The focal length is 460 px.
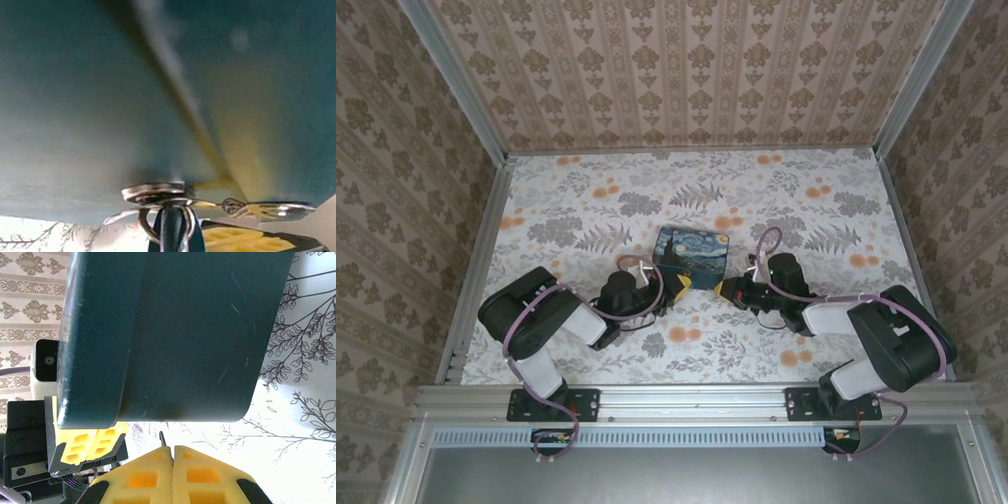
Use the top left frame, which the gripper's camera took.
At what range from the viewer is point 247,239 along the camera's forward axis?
0.19 metres

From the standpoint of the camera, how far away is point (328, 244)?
0.742ft

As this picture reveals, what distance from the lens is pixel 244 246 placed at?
0.18m

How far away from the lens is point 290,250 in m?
0.17

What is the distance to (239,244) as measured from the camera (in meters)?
0.18

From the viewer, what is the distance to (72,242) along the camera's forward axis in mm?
218
